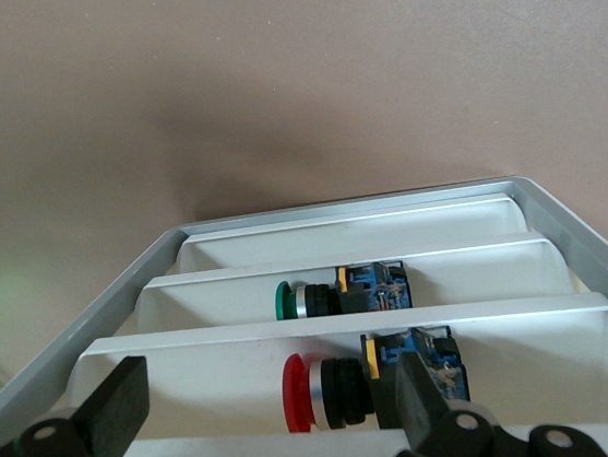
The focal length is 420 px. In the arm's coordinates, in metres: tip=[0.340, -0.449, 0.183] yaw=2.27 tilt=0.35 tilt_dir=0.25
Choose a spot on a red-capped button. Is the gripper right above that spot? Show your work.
Red-capped button: pixel (325, 393)
Spot straight below the gripper: (325, 189)
Offset right in the image ~ 0.020 m
Offset up in the image ~ -0.020 m
Image right, in the arm's axes = (cos(yaw), sin(yaw)) = (cos(2.27), sin(2.27)) = (-0.644, 0.765)
Image up, in the arm's axes = (-sin(yaw), cos(yaw)) = (-0.765, -0.644)
Move = offset right * image right + offset up * image up = 0.020 * (-0.644, 0.765) + (-0.020) * (-0.765, -0.644) = (0.002, 0.028) m
New position = tip + move = (0.340, -0.449) + (0.002, 0.028) = (0.342, -0.421) m
Length of the move = sqrt(0.002**2 + 0.028**2) = 0.028 m
Lined up (within 0.02 m)? 0.028 >= 0.02, so no
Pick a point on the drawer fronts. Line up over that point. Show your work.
Drawer fronts: pixel (276, 367)
Spot straight below the gripper: (325, 189)
Offset right in the image ~ -0.005 m
Offset up in the image ~ -0.027 m
Image right, in the arm's axes = (cos(yaw), sin(yaw)) = (cos(2.27), sin(2.27)) = (-0.644, 0.765)
Image up, in the arm's axes = (-sin(yaw), cos(yaw)) = (-0.765, -0.644)
Move = offset right * image right + offset up * image up = -0.005 * (-0.644, 0.765) + (-0.027) * (-0.765, -0.644) = (0.024, 0.014) m
New position = tip + move = (0.340, -0.449) + (0.024, 0.014) = (0.364, -0.435) m
Length of the move = sqrt(0.024**2 + 0.014**2) = 0.028 m
Lined up before the move (within 0.02 m)? 0.028 >= 0.02, so no
